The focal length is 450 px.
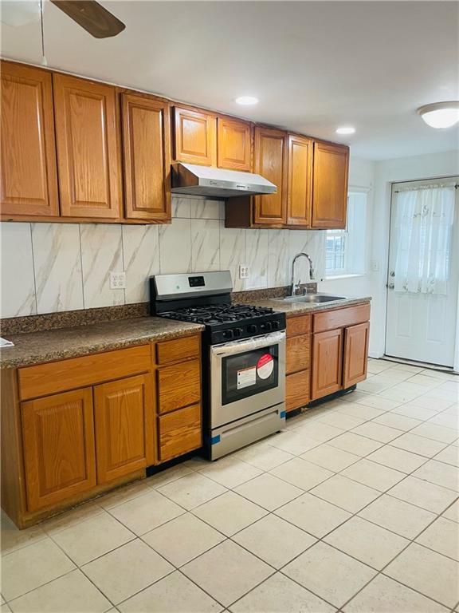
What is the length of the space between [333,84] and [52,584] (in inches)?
114

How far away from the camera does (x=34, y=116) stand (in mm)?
2285

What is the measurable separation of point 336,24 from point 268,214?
1771 millimetres

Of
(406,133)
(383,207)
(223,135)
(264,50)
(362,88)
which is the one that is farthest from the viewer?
(383,207)

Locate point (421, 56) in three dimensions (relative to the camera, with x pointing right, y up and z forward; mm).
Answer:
(949, 1231, 2221)

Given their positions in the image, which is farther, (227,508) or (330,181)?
(330,181)

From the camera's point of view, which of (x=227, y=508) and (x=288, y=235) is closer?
(x=227, y=508)

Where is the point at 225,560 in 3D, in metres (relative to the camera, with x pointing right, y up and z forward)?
(-0.02, -1.13, 2.01)

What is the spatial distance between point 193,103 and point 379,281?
11.0 ft

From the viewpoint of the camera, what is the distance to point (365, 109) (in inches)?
124

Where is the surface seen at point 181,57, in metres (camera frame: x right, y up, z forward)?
(-0.24, 1.23, 2.22)

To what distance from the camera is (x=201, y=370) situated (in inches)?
111

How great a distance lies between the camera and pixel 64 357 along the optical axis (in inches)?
85.8

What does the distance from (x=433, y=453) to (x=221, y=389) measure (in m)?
1.50

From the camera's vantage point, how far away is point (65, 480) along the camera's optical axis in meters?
2.29

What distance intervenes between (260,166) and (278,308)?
3.63ft

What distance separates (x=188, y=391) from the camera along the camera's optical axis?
2.78m

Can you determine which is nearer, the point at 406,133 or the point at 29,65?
the point at 29,65

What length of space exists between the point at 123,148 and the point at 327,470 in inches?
91.2

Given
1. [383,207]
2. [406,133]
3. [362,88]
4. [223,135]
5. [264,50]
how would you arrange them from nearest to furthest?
[264,50] → [362,88] → [223,135] → [406,133] → [383,207]

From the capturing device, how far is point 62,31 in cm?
194

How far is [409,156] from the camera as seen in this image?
4.98 meters

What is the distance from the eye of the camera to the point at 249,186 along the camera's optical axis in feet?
10.1
